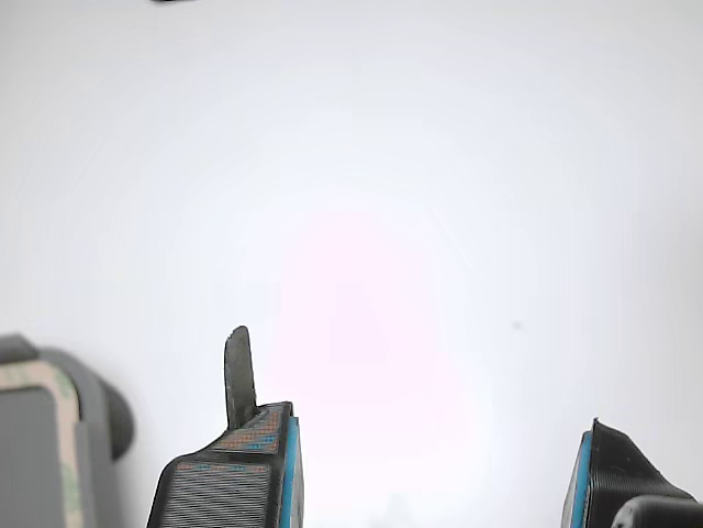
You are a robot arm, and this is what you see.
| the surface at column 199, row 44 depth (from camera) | 43.9 cm |
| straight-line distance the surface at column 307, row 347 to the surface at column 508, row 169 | 14.4 cm |
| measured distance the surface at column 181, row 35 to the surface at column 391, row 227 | 18.9 cm |
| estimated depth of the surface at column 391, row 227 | 39.1 cm |
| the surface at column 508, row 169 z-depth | 40.1 cm |
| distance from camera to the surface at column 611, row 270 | 37.9 cm |
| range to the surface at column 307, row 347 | 36.9 cm |
